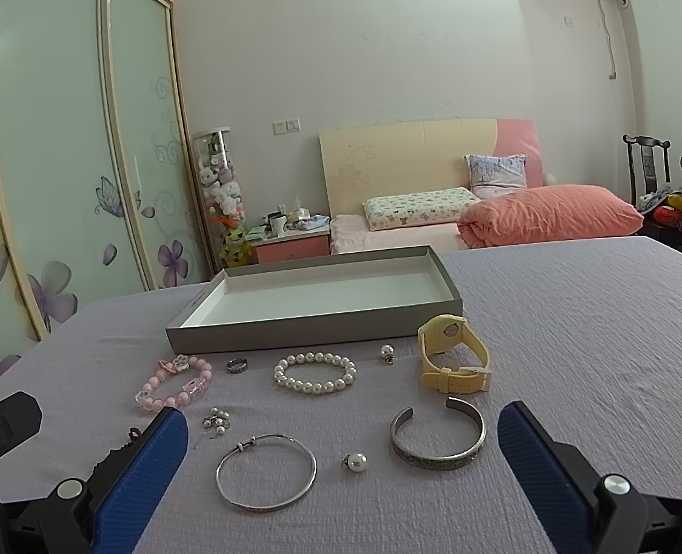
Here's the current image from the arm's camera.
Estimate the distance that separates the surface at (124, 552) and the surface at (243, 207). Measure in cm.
Approx. 241 centimetres.
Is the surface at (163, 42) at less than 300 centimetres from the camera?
Yep.
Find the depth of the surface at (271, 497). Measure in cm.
Approx. 21 centimetres.
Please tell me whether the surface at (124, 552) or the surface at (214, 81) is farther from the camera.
The surface at (214, 81).
